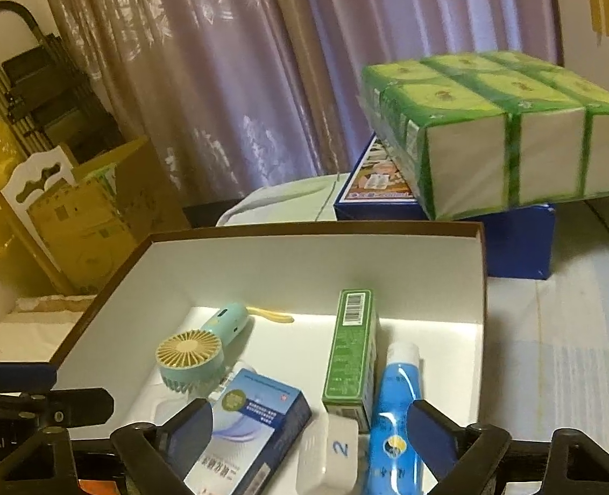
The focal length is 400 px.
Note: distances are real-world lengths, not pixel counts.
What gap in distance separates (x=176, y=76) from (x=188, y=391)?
4.536 feet

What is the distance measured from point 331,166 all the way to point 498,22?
798 millimetres

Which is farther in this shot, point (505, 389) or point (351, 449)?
point (505, 389)

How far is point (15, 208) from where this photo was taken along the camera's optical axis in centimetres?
105.6

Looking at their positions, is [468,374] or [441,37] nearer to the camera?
[468,374]

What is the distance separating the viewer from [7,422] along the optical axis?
0.115 meters

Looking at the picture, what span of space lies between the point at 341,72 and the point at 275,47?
0.807 ft

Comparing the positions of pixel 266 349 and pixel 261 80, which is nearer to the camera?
pixel 266 349

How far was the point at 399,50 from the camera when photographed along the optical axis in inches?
47.12

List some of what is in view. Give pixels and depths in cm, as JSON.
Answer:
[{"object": "green carton", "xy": [349, 352], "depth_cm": 29.9}, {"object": "mint hand fan", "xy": [193, 355], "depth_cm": 33.9}, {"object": "blue box", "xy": [521, 239], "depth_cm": 35.6}, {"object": "blue-white carton", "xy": [252, 433], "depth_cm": 27.9}, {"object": "blue tube", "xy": [392, 433], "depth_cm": 27.3}]

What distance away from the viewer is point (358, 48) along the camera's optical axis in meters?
1.213

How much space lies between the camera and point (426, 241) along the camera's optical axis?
31.3 centimetres

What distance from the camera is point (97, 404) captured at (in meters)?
0.169

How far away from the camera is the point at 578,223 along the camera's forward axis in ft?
1.397

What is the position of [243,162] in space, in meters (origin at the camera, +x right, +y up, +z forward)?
(-0.246, 0.350, 1.596)

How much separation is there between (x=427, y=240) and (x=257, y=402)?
0.619ft

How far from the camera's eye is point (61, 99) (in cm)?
138.1

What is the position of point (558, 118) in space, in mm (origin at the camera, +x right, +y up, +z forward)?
(214, 119, 281)
